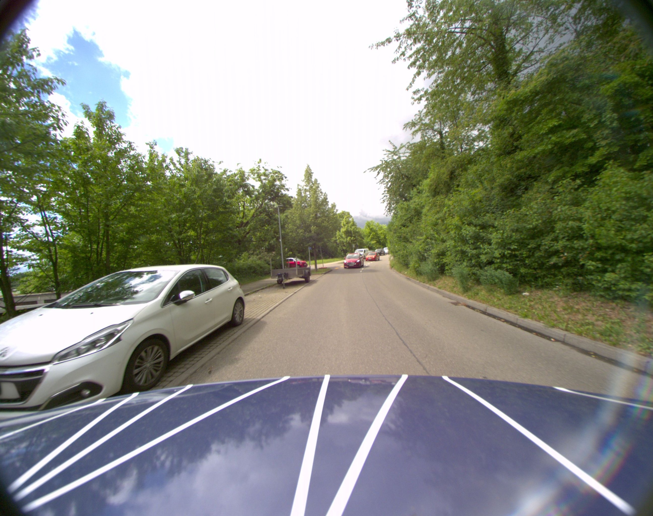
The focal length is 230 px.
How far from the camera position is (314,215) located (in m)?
18.9

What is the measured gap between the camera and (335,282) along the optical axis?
48.1ft

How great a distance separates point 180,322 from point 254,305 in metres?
4.89

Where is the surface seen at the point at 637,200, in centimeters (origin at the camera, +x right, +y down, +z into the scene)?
(448, -86, 332)

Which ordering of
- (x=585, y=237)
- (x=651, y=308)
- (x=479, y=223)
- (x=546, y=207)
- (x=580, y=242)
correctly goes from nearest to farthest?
1. (x=651, y=308)
2. (x=585, y=237)
3. (x=580, y=242)
4. (x=546, y=207)
5. (x=479, y=223)

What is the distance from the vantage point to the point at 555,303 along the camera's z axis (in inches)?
196

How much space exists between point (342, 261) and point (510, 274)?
35530mm

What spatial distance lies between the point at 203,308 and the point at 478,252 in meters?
7.60

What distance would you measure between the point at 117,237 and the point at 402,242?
1426 cm

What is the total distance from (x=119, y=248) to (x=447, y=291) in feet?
40.2

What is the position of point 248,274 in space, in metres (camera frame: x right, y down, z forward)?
(-5.59, 1.01, 16.20)

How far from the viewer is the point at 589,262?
426 cm

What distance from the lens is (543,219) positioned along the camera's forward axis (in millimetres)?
4682

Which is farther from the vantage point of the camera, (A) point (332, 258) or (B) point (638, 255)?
(A) point (332, 258)

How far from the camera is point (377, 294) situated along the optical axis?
9.99 meters

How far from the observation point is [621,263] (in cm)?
392

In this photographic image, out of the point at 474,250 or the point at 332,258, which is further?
the point at 332,258

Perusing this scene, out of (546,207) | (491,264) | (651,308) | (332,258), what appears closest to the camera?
(651,308)

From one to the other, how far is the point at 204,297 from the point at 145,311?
1061 millimetres

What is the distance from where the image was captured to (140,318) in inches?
112

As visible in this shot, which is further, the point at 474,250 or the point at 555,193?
the point at 474,250

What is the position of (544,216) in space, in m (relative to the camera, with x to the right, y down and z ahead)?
(4.52, -0.93, 4.79)

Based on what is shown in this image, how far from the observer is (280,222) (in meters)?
22.7
